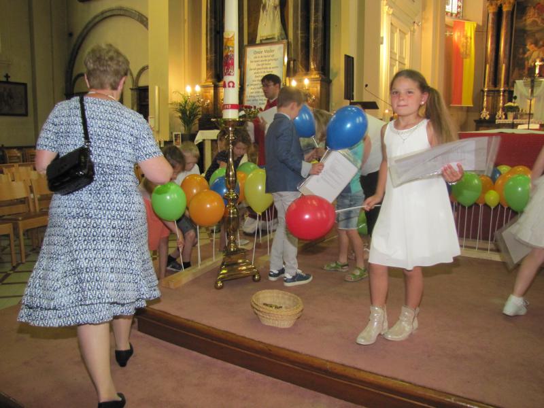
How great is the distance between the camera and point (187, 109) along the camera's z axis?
10.2 m

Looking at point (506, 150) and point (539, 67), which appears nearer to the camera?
point (506, 150)

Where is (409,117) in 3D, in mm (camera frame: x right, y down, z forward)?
(682, -428, 2318)

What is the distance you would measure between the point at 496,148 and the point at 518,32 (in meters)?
15.8

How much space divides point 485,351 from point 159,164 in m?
1.86

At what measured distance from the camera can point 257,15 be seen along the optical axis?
33.8 feet

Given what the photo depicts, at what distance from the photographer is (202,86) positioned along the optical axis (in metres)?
10.5

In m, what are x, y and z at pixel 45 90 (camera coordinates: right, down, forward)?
(-6.83, -3.44, 14.07)

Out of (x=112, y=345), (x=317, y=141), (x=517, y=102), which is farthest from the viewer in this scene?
(x=517, y=102)

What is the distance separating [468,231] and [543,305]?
5.94ft

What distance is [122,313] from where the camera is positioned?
1.96 meters

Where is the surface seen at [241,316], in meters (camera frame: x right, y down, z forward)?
(-0.18, 0.68, 2.83)

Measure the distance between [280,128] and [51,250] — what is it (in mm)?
1686

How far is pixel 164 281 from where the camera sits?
338 centimetres

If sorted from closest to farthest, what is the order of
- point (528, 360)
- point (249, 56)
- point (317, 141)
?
point (528, 360)
point (317, 141)
point (249, 56)

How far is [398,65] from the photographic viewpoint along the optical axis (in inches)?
492

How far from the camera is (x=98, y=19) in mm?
13664

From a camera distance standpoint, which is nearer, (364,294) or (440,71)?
(364,294)

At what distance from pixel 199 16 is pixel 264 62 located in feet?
8.58

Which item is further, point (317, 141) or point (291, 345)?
point (317, 141)

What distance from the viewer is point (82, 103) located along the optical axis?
184 cm

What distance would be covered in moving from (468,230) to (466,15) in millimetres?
14534

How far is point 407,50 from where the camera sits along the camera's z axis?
43.2 ft
